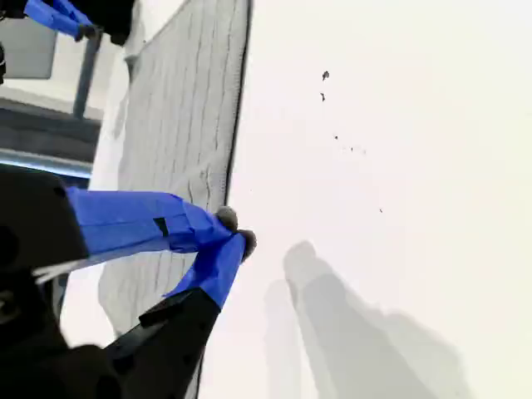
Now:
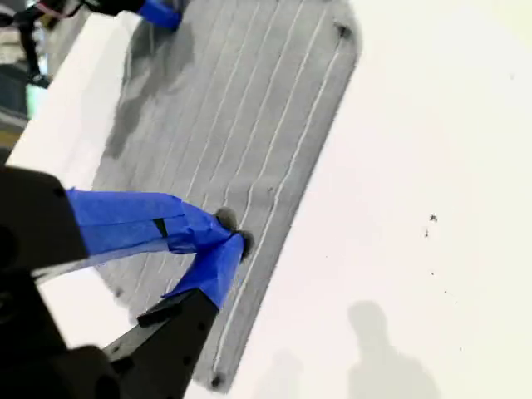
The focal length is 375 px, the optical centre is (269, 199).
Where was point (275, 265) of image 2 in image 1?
hidden
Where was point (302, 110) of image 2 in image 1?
[218, 78]
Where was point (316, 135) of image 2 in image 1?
[230, 93]
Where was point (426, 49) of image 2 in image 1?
out of view
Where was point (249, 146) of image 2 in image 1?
[189, 142]
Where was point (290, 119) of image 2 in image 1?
[211, 93]
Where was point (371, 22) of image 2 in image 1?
out of view
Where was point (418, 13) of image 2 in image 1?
out of view
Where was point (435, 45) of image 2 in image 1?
out of view
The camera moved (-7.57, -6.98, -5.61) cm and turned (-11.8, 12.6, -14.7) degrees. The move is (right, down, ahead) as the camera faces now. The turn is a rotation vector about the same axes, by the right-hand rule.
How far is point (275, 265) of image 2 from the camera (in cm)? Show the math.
Same point in image 1: hidden, so can't triangulate
Depth: about 24.9 cm
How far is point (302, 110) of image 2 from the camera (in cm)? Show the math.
Same point in image 1: (218, 78)
Lens distortion: small
Corrected for the turn = (218, 78) rotated by (11.8, -12.6, 14.7) degrees = (170, -45)
Shift in y = -45 - 110 = -155 px
Pixels from centre = -45 - 199 = -244 px
Depth = (focal length * move down - pixels from centre * move ahead) / shift = (375 * (-6.98) - (-244) * (-5.61)) / (-155) = (-2617.5 - 1368.84) / (-155) = -3986.34 / (-155) = 25.7 cm
